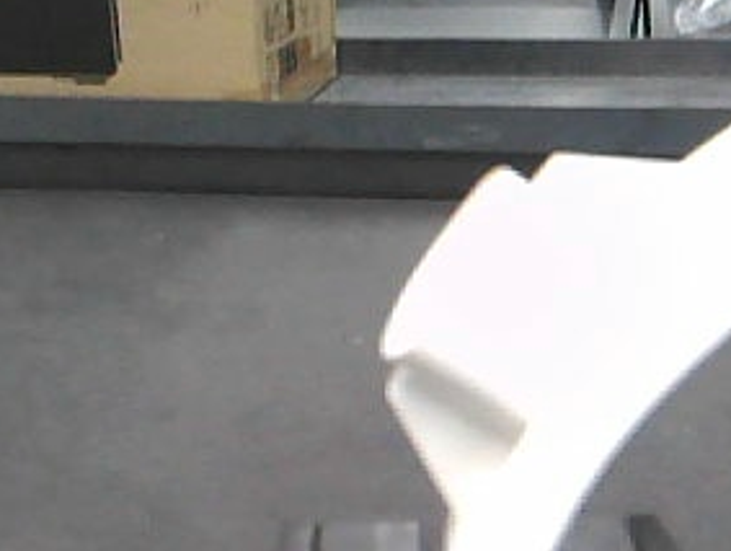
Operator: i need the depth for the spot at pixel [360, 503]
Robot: It's roughly 66.1 centimetres from the lens.
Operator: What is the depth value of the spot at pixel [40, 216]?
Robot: Roughly 100.0 centimetres from the viewpoint.
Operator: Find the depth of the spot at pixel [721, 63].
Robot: It's roughly 121.2 centimetres from the lens.
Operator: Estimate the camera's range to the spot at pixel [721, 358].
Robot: It's about 75.2 centimetres away.
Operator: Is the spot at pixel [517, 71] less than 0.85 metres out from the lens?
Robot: Nope.
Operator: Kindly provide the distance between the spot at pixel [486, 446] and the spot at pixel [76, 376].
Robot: Around 71.8 centimetres.
